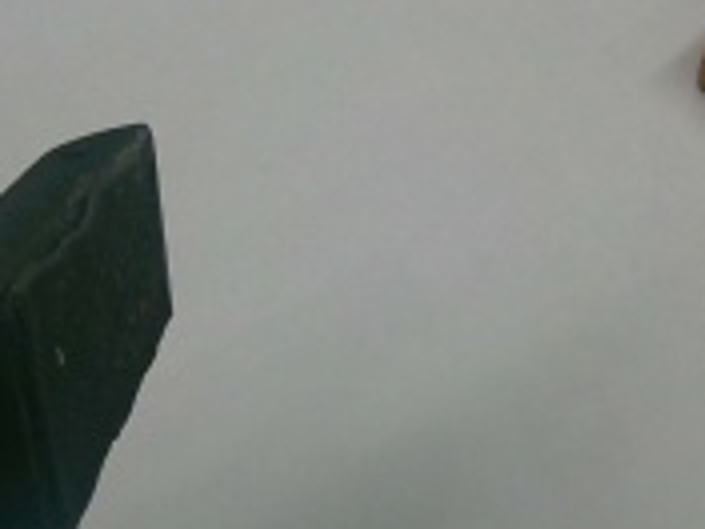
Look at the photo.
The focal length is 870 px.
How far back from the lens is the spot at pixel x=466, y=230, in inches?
8.3 inches

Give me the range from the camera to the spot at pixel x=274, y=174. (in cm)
22.8 centimetres

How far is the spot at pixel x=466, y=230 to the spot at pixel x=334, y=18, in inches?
3.8 inches

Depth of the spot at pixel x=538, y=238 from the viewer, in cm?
21.0 centimetres

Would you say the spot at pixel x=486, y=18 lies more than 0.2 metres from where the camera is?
yes

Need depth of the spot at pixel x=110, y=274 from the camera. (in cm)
9.2 centimetres

